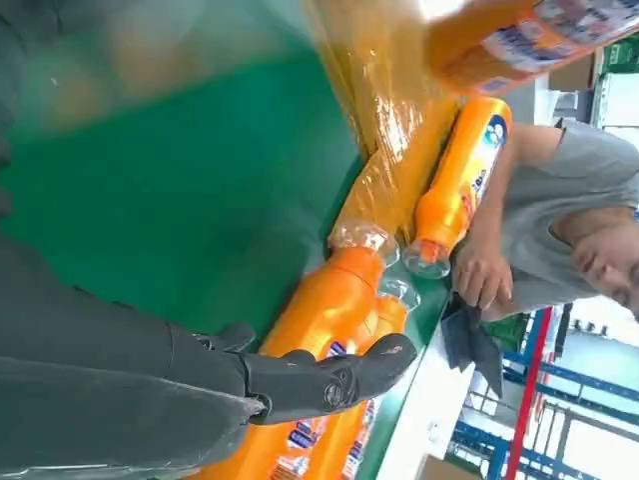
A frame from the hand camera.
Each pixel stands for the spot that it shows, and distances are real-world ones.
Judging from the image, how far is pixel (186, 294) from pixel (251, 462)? about 12.1 centimetres
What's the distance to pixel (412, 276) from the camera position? about 66.6 centimetres
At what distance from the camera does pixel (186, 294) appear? about 28.8 centimetres
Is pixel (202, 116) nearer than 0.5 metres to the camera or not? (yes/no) yes
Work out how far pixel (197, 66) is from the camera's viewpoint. about 25.9 centimetres
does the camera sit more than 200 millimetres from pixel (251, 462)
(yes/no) yes
